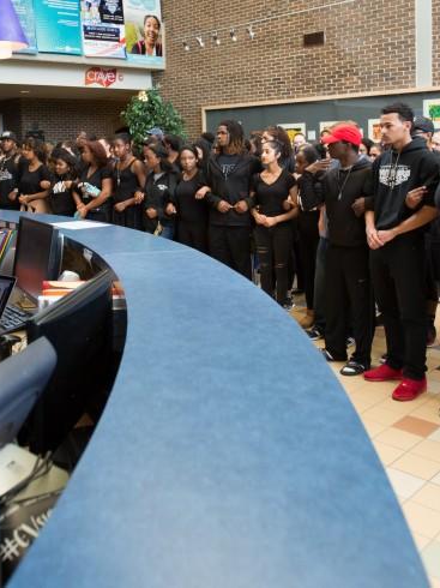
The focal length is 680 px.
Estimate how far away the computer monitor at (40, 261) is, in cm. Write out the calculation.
Endpoints: (41, 214), (34, 297)
Real size ≈ 38.4 cm
Size in the image = √((41 - 34)² + (297 - 214)²) = 83 px
Distance = focal length × real size / size in the image = 680 × 38.4 / 83 = 314.6 cm
